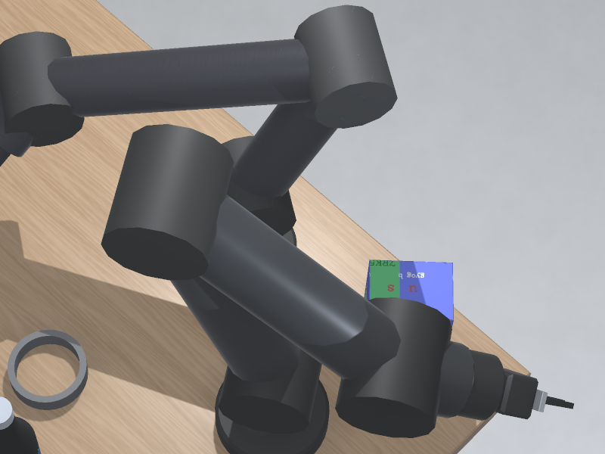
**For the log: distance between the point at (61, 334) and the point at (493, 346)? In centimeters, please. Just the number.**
51

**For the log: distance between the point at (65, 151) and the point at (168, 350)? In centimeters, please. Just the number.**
30

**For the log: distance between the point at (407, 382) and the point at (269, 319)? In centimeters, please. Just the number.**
15

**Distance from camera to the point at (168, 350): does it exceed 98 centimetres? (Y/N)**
Y

